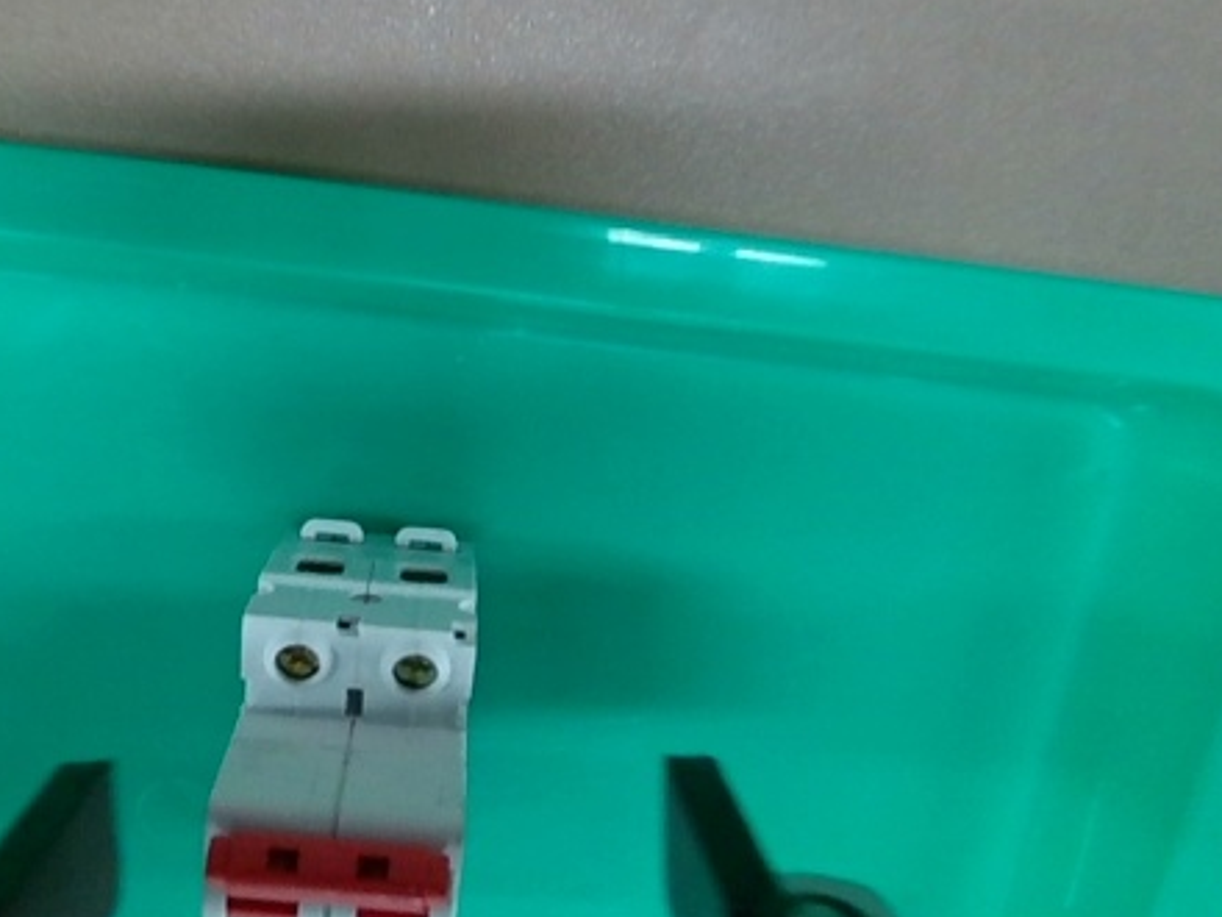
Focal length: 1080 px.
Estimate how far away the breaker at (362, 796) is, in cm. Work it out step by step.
Actual span ≈ 3.5 cm
Edges: (216, 786), (463, 803)
Span in pixels = √((463 - 216)² + (803 - 786)²) = 248 px
Depth = focal length · actual span / span in pixels = 1080 · 3.5 / 248 = 15.2 cm
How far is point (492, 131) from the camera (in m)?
0.187
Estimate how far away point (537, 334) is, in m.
0.196
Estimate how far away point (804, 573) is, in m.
0.208
